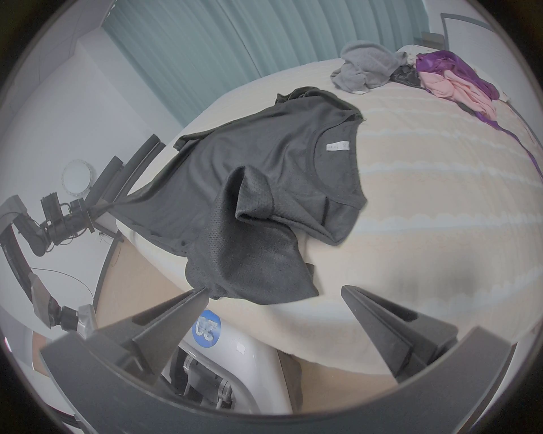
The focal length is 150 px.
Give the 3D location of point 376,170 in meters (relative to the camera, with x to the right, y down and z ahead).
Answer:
(0.123, -0.055, 0.144)

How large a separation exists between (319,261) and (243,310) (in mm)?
90

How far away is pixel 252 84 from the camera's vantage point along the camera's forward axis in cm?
87.1

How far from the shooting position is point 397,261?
0.312ft

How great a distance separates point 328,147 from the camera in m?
0.190

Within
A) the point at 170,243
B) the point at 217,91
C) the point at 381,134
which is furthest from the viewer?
the point at 217,91

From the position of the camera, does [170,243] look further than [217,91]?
No

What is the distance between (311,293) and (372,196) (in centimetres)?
11.3

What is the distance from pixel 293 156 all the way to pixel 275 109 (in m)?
0.202

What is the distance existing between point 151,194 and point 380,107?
617 mm

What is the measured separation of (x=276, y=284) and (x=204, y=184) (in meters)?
0.229

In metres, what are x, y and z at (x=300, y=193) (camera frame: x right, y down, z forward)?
(0.034, -0.026, 0.163)

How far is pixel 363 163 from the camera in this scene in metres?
0.156

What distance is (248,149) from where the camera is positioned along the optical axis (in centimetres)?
26.1

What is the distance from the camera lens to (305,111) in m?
0.256

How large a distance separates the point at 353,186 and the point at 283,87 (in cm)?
58.5

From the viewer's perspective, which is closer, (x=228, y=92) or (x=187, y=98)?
(x=228, y=92)

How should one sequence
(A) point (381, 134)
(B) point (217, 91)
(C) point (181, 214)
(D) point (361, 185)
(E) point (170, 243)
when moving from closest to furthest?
(D) point (361, 185), (A) point (381, 134), (E) point (170, 243), (C) point (181, 214), (B) point (217, 91)

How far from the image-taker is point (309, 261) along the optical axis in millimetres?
128

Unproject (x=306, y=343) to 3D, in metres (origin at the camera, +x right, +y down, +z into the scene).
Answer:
(0.031, 0.108, 0.099)

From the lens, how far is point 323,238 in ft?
0.408

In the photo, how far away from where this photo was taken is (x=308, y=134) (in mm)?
215

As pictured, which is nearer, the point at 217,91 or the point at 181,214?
the point at 181,214
